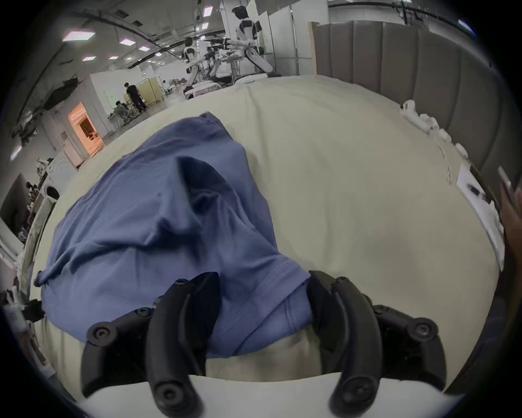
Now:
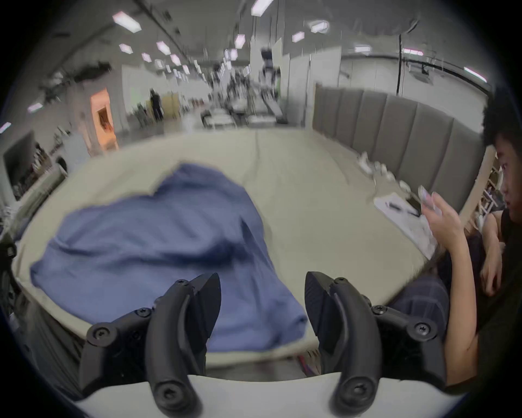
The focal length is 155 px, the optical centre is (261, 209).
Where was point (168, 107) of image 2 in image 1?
[149, 94]
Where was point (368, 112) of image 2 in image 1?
[396, 48]
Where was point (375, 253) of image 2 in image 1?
out of view
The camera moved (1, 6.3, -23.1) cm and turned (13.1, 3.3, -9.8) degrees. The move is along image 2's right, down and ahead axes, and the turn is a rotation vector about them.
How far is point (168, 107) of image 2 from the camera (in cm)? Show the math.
Match in image 1: (149, 94)
Lens distortion: too large to triangulate
Depth ≈ 531.4 cm
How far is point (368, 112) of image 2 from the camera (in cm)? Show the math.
Match in image 1: (396, 48)
Lens distortion: too large to triangulate
Depth ≈ 53.5 cm
